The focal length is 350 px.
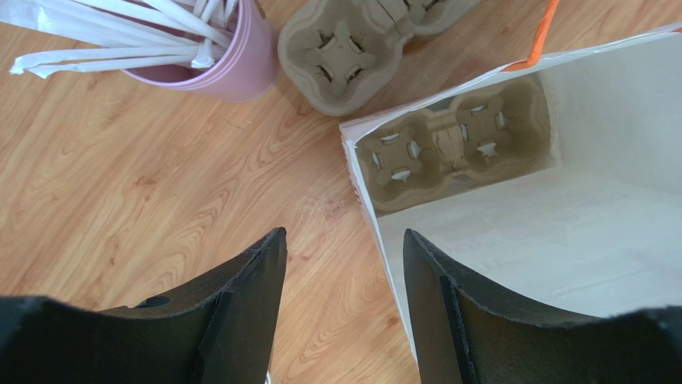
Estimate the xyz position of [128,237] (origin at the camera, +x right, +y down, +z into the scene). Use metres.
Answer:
(-0.270, 0.052, 0.425)

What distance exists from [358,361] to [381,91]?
1.146ft

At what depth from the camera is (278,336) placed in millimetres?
455

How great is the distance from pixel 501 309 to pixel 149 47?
0.29 m

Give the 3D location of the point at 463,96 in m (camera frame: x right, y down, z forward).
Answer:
(0.132, -0.111, 0.389)

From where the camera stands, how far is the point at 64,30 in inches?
8.34

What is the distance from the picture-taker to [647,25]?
0.39 meters

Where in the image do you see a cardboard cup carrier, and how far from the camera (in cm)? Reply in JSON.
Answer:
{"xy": [452, 144], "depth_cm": 39.3}

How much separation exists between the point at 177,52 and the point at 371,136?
0.21 metres

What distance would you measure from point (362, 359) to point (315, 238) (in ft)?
0.59

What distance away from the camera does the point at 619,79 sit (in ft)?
0.86

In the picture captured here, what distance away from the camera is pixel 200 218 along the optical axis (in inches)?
16.60

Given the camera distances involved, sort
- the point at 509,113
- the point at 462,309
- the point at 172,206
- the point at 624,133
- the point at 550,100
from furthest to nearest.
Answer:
1. the point at 172,206
2. the point at 509,113
3. the point at 550,100
4. the point at 624,133
5. the point at 462,309

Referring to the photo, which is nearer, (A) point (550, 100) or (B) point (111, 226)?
(A) point (550, 100)

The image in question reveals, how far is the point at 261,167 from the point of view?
411 millimetres

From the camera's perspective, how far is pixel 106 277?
435 mm

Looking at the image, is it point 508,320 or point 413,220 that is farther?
point 413,220

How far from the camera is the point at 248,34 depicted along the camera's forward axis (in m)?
0.26
